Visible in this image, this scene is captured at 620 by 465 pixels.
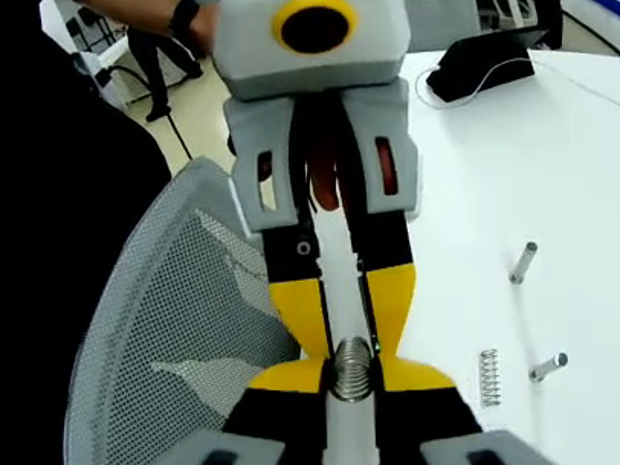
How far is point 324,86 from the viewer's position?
0.413 feet

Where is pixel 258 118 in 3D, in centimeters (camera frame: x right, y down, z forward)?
(-2.3, -4.9, 13.4)

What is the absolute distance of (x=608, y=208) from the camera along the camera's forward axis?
26.7 cm

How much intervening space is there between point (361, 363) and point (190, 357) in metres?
0.201

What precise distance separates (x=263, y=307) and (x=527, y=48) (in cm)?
61.1

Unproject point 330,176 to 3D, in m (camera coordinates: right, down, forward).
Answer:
(0.010, -0.028, 0.159)

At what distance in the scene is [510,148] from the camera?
1.203 feet

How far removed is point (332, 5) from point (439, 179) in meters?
0.333

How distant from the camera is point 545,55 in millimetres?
484

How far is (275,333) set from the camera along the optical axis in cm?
34.3

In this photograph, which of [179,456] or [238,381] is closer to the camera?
[179,456]

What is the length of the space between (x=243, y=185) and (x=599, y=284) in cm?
34.6

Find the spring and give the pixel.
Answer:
(350, 366)

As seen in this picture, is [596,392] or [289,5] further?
[596,392]

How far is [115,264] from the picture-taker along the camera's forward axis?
22.8 cm

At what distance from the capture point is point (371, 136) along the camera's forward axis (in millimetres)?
129

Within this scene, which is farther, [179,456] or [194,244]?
[194,244]

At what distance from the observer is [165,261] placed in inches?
10.20
